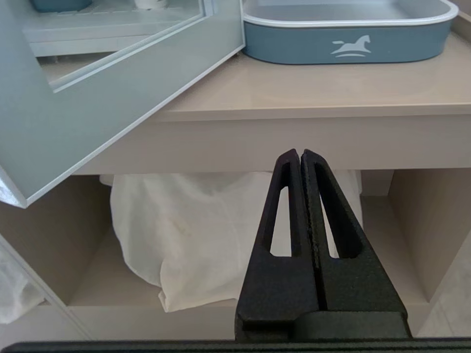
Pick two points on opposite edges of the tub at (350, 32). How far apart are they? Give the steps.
Physical span ≈ 30.4 cm
Endpoints: (244, 32), (450, 32)
Span in the image = 450 − 244 = 206 px
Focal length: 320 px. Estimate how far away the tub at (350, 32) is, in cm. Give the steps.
Depth = focal length × physical span / span in the image = 320 × 30.4 / 206 = 47.2 cm
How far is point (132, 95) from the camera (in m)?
0.292
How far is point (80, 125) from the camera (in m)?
0.244
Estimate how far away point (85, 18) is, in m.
0.491
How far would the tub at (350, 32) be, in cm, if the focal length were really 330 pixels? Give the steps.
Depth = focal length × physical span / span in the image = 330 × 30.4 / 206 = 48.7 cm
